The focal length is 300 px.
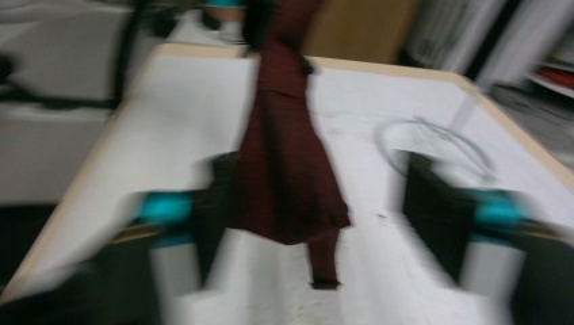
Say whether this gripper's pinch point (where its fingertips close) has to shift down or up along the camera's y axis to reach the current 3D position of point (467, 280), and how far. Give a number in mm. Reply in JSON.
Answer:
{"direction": "down", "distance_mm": 21}

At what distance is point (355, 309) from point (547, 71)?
114.76 inches

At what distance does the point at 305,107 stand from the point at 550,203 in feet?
1.145

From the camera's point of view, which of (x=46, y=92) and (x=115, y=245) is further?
(x=46, y=92)

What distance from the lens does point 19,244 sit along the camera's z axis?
13.43 inches

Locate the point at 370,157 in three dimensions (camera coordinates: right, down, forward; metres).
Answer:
(0.093, -0.005, 0.329)

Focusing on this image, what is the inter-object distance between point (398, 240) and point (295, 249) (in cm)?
9.0

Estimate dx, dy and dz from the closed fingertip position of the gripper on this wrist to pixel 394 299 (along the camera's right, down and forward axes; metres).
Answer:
(0.068, 0.092, 0.097)

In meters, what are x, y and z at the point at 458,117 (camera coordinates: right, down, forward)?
(0.251, -0.066, 0.429)

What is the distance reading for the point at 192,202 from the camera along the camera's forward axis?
0.067 m

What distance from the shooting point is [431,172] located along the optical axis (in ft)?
0.262

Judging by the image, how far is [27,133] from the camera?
3.732ft

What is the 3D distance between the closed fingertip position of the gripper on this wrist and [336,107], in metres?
0.305

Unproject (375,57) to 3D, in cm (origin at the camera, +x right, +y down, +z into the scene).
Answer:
(57.2, -67.2, 188.9)

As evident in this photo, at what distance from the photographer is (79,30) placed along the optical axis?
1873mm

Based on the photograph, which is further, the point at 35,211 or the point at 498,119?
the point at 498,119

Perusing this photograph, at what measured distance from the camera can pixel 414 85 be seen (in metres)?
0.493

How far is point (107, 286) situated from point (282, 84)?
0.081 meters

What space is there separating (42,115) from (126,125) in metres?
1.260

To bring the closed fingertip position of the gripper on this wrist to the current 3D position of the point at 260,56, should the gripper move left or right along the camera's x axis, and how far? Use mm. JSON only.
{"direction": "left", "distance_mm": 19}

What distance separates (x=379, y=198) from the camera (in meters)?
0.283

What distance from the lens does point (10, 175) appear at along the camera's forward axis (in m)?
0.984

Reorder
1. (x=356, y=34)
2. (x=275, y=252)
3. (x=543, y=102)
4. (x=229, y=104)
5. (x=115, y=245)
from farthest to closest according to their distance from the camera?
(x=543, y=102) > (x=356, y=34) > (x=229, y=104) > (x=275, y=252) > (x=115, y=245)

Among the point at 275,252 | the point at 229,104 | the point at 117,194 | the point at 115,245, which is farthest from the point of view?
the point at 229,104

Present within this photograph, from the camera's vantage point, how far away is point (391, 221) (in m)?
0.264

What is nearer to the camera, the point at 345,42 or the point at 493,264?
the point at 493,264

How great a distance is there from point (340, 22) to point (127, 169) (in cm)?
171.8
